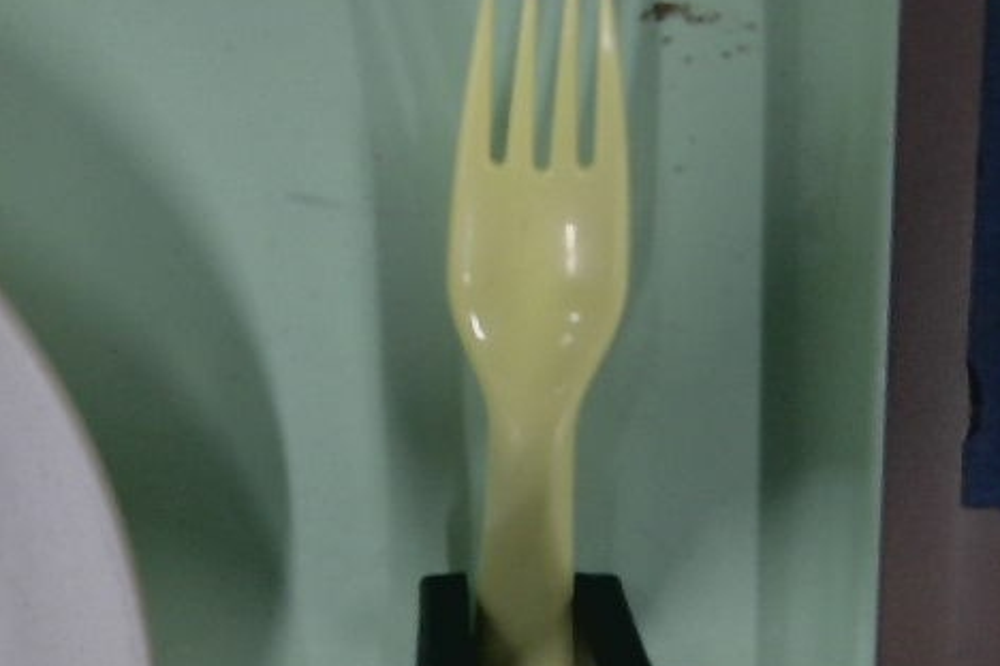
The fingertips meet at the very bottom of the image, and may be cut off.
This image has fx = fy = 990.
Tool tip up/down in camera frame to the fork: up
